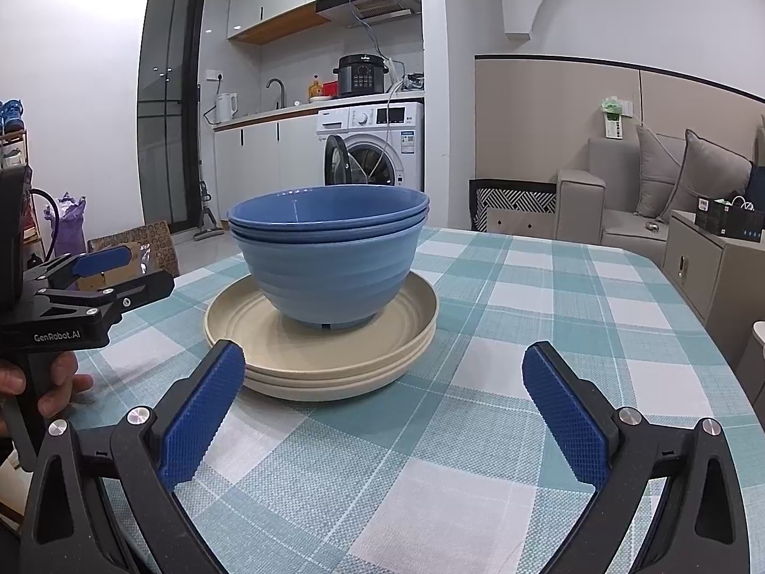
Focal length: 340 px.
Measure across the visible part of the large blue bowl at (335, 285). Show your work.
Actual size ≈ 11.5 cm
Opposite edges: (256, 282), (407, 273)
Size in the image = √((407 − 256)² + (282 − 273)²) = 151 px
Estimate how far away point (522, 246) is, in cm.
57.7
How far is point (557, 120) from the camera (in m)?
1.681
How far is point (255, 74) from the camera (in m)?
2.617
